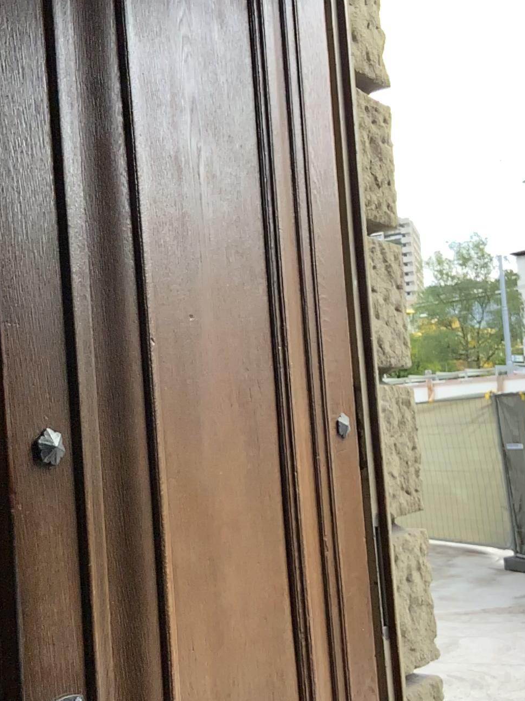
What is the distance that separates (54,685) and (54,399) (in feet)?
1.49

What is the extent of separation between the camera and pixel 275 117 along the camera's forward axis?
2.10 meters

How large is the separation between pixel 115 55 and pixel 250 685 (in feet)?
4.16

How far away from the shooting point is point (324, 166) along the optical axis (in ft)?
7.44

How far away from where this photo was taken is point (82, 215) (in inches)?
60.3

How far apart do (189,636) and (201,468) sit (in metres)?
0.32

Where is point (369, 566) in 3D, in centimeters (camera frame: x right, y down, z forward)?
(27, 55, 222)

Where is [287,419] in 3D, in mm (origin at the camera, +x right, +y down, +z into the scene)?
(57, 158, 1989)

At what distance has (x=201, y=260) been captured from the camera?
181cm

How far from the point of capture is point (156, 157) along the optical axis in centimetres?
172

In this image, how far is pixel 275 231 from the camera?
2043 millimetres

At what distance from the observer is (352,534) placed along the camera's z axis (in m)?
2.15

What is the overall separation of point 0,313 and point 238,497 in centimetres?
68

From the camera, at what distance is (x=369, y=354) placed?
8.65 ft

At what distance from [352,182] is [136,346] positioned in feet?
3.57

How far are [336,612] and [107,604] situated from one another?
764 mm

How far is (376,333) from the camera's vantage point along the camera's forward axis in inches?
121

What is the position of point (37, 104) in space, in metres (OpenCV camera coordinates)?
(-0.38, -0.41, 1.48)
